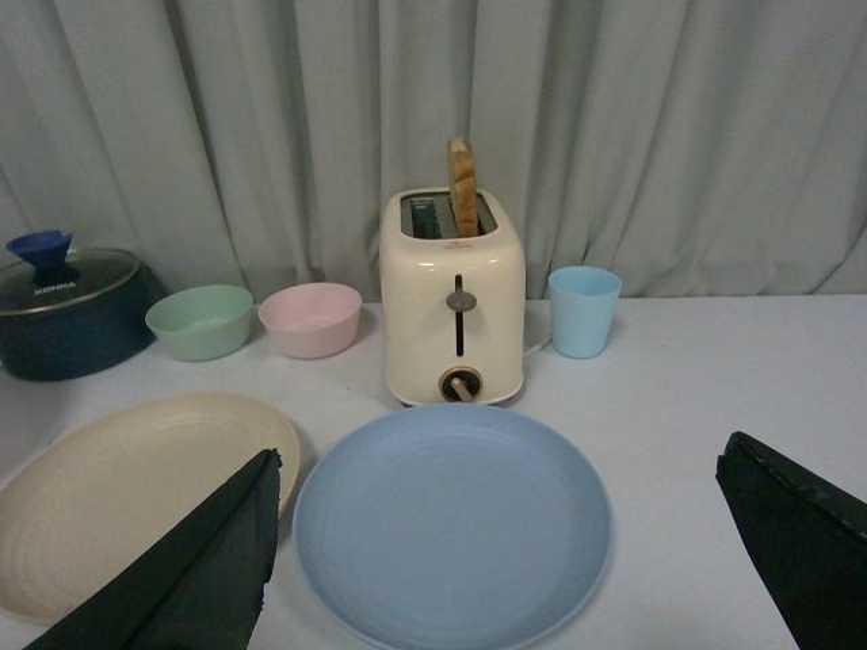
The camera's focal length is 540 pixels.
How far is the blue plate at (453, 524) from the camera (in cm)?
37.8
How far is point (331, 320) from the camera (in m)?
0.672
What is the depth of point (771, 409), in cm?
51.4
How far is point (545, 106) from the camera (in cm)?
57.2
